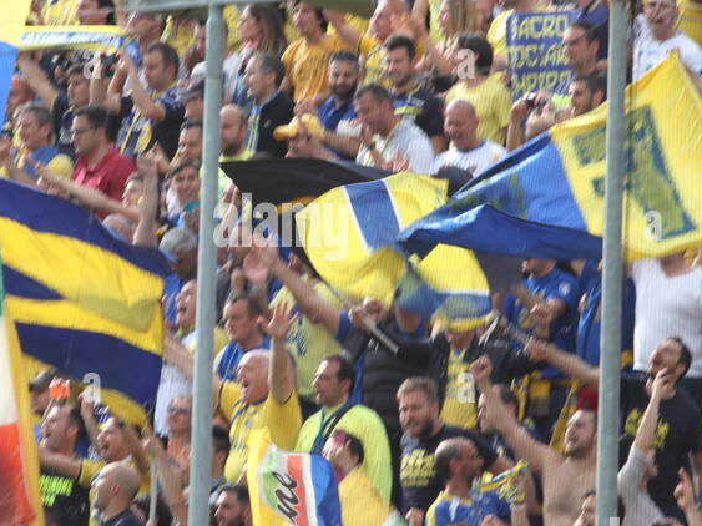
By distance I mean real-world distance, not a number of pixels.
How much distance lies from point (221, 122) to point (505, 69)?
5.54 feet

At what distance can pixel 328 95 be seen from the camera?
17178 mm

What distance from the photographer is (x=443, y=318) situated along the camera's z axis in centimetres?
1584

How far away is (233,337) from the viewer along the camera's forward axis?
54.2ft

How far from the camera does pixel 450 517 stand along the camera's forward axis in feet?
51.2

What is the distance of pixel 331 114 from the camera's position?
17.0m

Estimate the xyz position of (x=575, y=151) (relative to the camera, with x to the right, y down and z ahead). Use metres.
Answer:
(0.84, -0.42, 14.36)

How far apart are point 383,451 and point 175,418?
110cm

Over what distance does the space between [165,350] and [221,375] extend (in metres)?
0.45

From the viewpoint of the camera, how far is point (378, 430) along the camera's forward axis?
52.5 ft

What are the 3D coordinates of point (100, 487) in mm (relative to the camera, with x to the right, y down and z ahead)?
(-1085, 974, 16493)

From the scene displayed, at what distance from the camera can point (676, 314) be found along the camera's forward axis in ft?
50.3

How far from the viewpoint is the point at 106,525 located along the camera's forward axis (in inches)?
647

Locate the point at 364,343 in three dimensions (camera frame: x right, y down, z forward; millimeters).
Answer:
(58, 339, 16096)

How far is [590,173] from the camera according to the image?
14310mm

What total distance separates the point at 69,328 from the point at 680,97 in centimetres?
311

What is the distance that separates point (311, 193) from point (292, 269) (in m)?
0.62

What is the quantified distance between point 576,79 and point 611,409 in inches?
61.0
